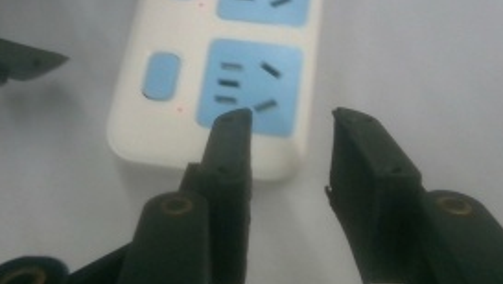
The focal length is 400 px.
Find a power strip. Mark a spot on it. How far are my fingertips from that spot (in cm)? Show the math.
Where the fingertips would meet: pixel (289, 137), depth: about 11.2 cm
Power strip: pixel (222, 54), depth: about 14.8 cm
Ahead = object depth - fingertip depth = 14.8 - 11.2 = 3.6 cm
Right of the fingertips: about -2.2 cm
Down from the fingertips: about -2.9 cm
Straight-line distance = sqrt(ahead^2 + right^2 + down^2) = sqrt(3.6^2 + (-2.2)^2 + (-2.9)^2) = 5.1 cm
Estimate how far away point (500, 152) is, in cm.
16.5
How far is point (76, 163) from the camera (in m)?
0.169
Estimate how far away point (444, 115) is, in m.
0.170
